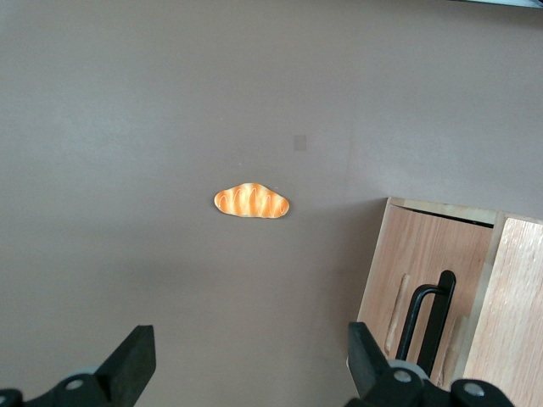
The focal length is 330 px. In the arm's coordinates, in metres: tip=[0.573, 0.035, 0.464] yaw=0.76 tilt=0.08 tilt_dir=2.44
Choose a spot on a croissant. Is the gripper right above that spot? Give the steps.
Croissant: pixel (251, 203)
Going straight down, the gripper lands at: (268, 216)
Gap right in the picture: about -0.029 m
Gap up in the picture: about 0.025 m
Picture right, in the arm's axes = (cos(yaw), sin(yaw)) = (cos(0.76), sin(0.76)) = (0.725, 0.689)
Picture up, in the arm's axes = (-sin(yaw), cos(yaw)) = (-0.689, 0.725)
Move = gap right * picture right + gap up * picture up = -0.029 * (0.725, 0.689) + 0.025 * (-0.689, 0.725) = (-0.038, -0.002) m
Target = tip + move = (0.573, 0.035) + (-0.038, -0.002) = (0.535, 0.033) m
Length of the move = sqrt((-0.038)^2 + (-0.002)^2) = 0.038 m
Lined up (within 0.02 m)? 0.038 >= 0.02, so no
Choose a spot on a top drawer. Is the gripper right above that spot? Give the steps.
Top drawer: pixel (441, 254)
Going straight down, the gripper lands at: (268, 216)
Gap right in the picture: about 0.212 m
Gap up in the picture: about -0.026 m
Picture right, in the arm's axes = (cos(yaw), sin(yaw)) = (cos(0.76), sin(0.76)) = (0.725, 0.689)
Picture up, in the arm's axes = (-sin(yaw), cos(yaw)) = (-0.689, 0.725)
Move = gap right * picture right + gap up * picture up = 0.212 * (0.725, 0.689) + (-0.026) * (-0.689, 0.725) = (0.172, 0.127) m
Target = tip + move = (0.573, 0.035) + (0.172, 0.127) = (0.745, 0.162) m
Length of the move = sqrt(0.172^2 + 0.127^2) = 0.214 m
Lined up (within 0.02 m)? 0.214 >= 0.02, so no
